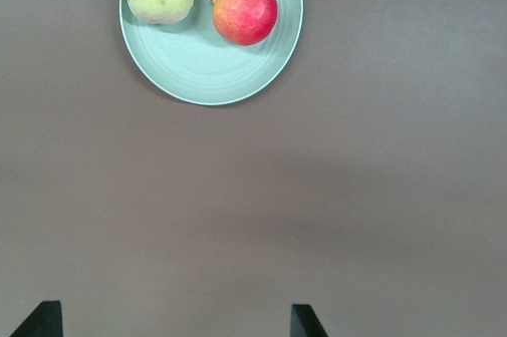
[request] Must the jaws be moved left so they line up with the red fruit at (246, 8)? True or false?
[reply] false
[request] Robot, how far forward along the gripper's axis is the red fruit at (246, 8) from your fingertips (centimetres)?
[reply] 29.1 centimetres
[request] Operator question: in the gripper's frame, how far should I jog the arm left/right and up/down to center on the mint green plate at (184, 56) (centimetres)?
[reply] 1.3 centimetres to the left / 16.9 centimetres up
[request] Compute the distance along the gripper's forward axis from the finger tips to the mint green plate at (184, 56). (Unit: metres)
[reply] 0.367 metres
